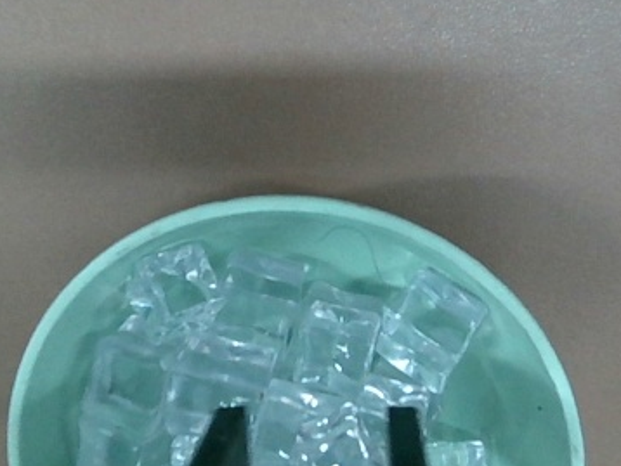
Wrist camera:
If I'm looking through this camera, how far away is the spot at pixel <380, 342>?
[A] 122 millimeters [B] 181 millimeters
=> B
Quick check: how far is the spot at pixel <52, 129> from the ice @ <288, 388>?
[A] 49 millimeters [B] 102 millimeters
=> B
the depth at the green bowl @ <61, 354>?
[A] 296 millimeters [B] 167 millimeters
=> B
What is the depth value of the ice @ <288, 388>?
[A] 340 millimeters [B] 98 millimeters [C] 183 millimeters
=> C
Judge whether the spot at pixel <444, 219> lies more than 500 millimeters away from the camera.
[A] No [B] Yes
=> A
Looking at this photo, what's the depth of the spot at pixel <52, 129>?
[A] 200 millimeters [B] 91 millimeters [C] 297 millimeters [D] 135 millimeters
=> A
